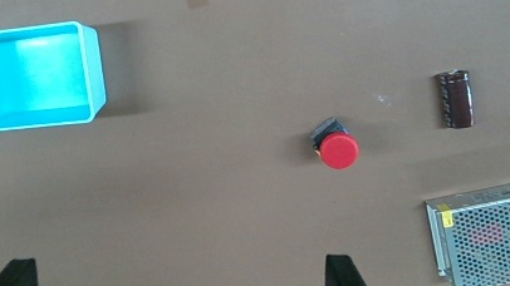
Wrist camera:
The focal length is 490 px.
Which way is the red button from the fingertips, left or right, and how far? Tell me briefly. Answer: 13.8 cm right, more or less.
From this vantage point, how far off is the red button? Answer in a sentence. Answer: It's 49.6 cm away.
